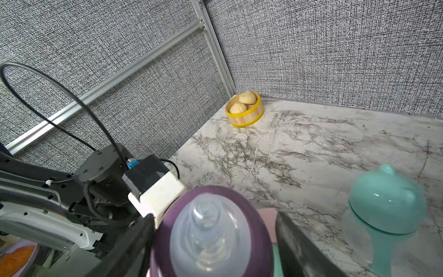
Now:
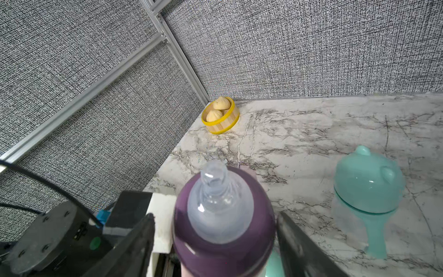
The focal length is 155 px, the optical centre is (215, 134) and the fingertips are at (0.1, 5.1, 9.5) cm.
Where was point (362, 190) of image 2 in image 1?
[378, 207]
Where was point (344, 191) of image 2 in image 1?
[359, 206]
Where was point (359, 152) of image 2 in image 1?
[383, 169]
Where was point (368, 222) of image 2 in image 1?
[378, 240]
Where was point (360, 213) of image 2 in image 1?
[372, 230]
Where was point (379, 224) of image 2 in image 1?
[389, 245]
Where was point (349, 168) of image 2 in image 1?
[368, 184]
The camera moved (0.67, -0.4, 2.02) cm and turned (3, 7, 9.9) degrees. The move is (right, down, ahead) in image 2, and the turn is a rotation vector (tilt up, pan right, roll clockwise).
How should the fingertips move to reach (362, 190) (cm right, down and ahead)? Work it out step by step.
Same point in image 1: (378, 207)
Lens distortion: small
With the camera's turn undone = (378, 207) rotated by (-3, -7, -9.9) degrees = (355, 183)
Shift in x = 355 - 362 = -7 px, too small to triangulate
Depth by eye ~ 19.3 cm
Right of the camera ~ 18.4 cm
Down from the camera ~ 6.5 cm
From the fingertips = (right, down, depth) - fingertips = (18.4, 6.5, 19.3) - (0.1, 5.1, 9.5) = (18.3, 1.4, 9.8) cm
Between the fingers? no
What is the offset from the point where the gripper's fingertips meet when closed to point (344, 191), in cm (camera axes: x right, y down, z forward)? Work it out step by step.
Same point in image 1: (359, 206)
Lens distortion: small
With the camera's turn undone = (359, 206) rotated by (-3, -7, -9.9) degrees = (339, 186)
Shift in x = 339 - 344 = -5 px, too small to triangulate
Depth by eye ~ 21.5 cm
Right of the camera ~ 17.9 cm
Down from the camera ~ 7.5 cm
From the fingertips = (right, down, depth) - fingertips = (17.9, 7.5, 21.5) - (0.1, 5.1, 9.5) = (17.8, 2.4, 12.0) cm
Between the fingers? no
